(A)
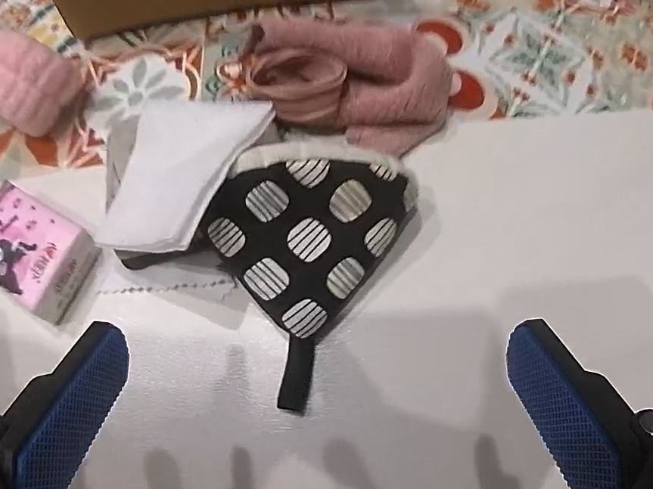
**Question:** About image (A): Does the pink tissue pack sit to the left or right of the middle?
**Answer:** left

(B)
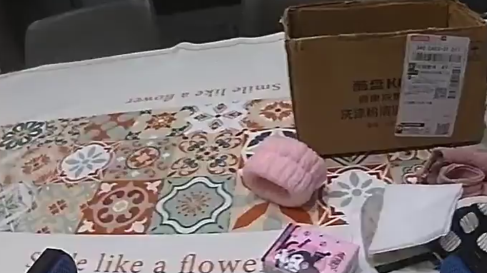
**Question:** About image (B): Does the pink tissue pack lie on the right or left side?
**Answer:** right

